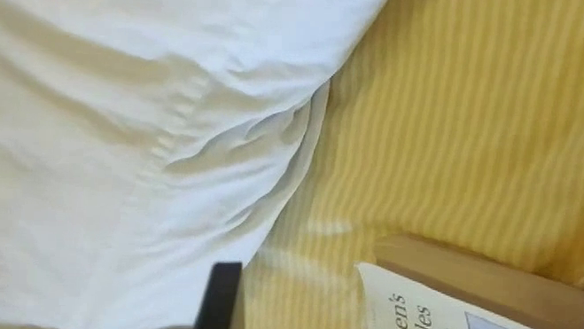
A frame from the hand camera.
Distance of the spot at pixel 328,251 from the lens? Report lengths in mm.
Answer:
approx. 442 millimeters
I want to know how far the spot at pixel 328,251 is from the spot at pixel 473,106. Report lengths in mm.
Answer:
approx. 140 millimeters
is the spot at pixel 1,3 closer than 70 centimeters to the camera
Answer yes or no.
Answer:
yes
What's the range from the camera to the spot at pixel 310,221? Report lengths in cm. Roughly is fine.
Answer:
approx. 45 centimeters
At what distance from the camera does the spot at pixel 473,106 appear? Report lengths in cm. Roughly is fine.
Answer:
approx. 37 centimeters
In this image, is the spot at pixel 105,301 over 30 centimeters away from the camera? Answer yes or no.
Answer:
yes
